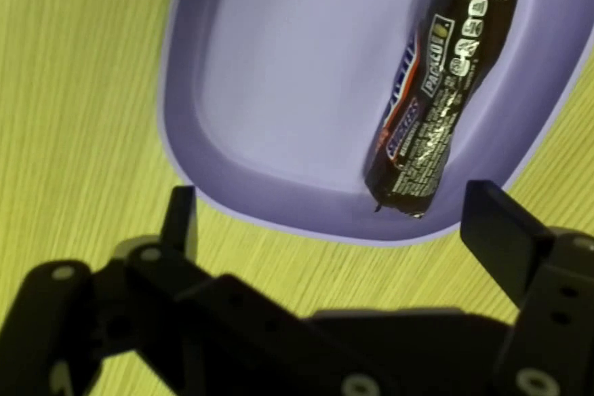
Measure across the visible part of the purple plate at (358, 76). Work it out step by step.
Real size: about 18.8 cm
Endpoints: (161, 76), (577, 76)
Apparent size = 577 - 161 = 416 px
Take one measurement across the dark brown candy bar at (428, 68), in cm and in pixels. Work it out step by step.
Real size: about 3.8 cm
Endpoints: (403, 57), (475, 90)
Apparent size = sqrt((475 - 403)^2 + (90 - 57)^2) = 79 px
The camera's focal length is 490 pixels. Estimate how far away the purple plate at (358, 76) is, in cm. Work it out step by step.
Distance from the camera = focal length * real size / apparent size = 490 * 18.8 / 416 = 22.1 cm
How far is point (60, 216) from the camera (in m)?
0.29
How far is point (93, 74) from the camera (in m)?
0.25
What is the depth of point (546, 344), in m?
0.08
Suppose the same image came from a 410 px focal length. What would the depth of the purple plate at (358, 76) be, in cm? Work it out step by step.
Distance from the camera = focal length * real size / apparent size = 410 * 18.8 / 416 = 18.5 cm
